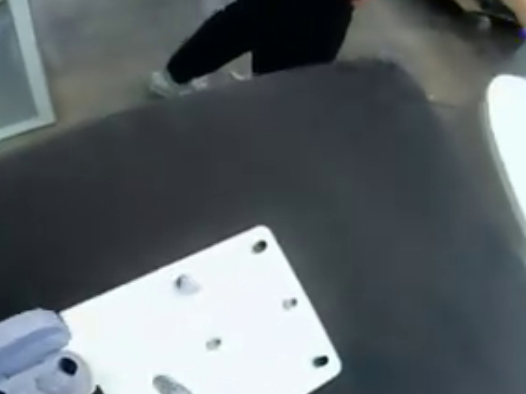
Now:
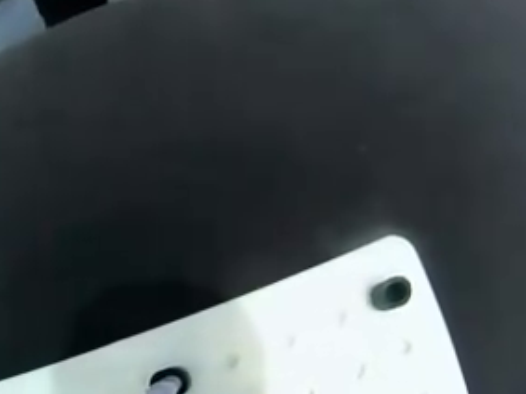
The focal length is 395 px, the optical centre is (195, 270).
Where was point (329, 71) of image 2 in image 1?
[244, 160]
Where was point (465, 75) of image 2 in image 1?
[310, 154]
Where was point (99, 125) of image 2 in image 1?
[145, 184]
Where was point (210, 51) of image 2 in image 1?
[191, 149]
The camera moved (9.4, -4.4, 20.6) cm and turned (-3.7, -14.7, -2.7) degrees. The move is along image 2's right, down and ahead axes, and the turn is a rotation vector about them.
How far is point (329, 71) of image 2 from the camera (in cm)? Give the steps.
Same point in image 1: (244, 160)
Lens distortion: too large to triangulate
Depth ≈ 15.4 cm
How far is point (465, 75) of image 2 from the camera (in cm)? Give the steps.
Same point in image 1: (310, 154)
Lens distortion: too large to triangulate
Depth ≈ 14.7 cm
